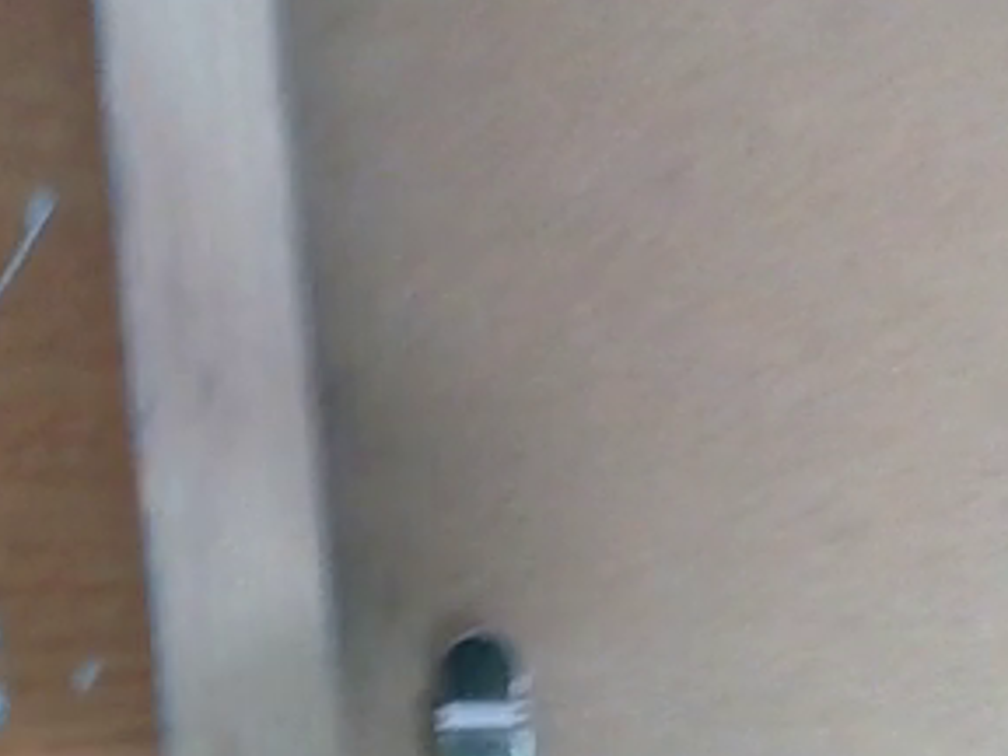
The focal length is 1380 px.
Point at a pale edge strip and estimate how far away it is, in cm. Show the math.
Location: (204, 390)
Endpoints: (134, 431), (311, 415)
Span in the image = √((311 − 134)² + (431 − 415)²) = 178 px
Real span ≈ 1.6 cm
Distance from the camera = focal length × real span / span in the image = 1380 × 1.6 / 178 = 12.4 cm
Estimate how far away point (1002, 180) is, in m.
0.14
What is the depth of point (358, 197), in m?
0.14
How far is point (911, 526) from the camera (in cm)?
14.3
